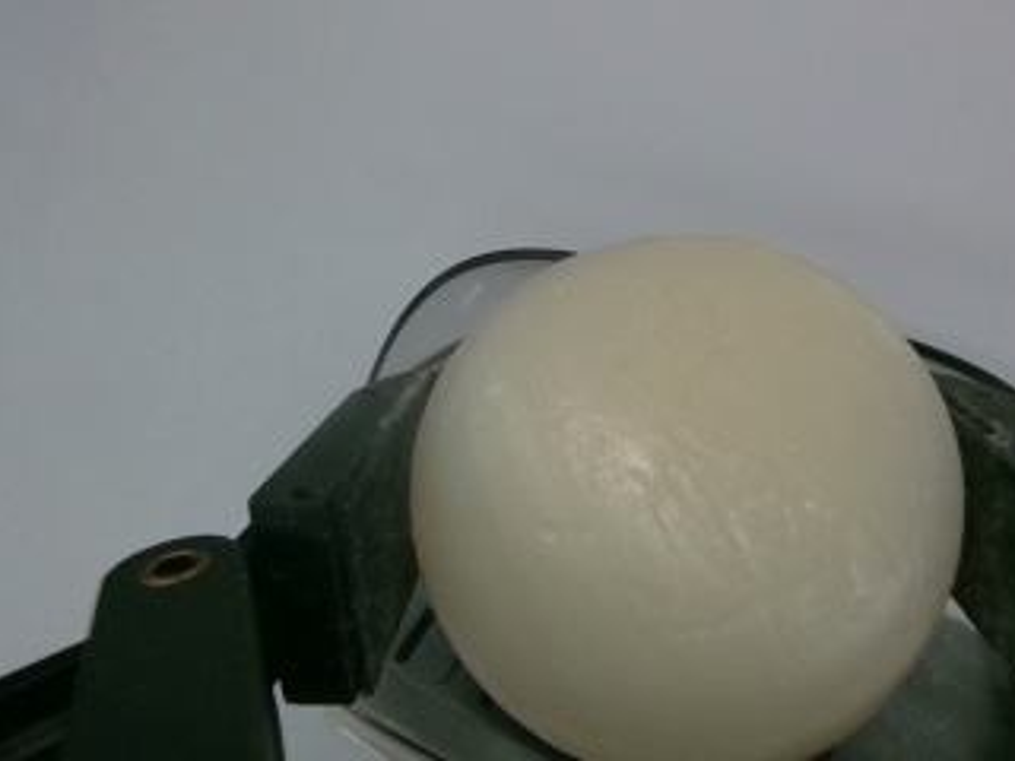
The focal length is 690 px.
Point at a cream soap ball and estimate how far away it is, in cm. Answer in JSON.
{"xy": [686, 483], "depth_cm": 6.8}
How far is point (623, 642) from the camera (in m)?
0.07
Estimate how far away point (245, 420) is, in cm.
19.4
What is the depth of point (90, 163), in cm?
26.6
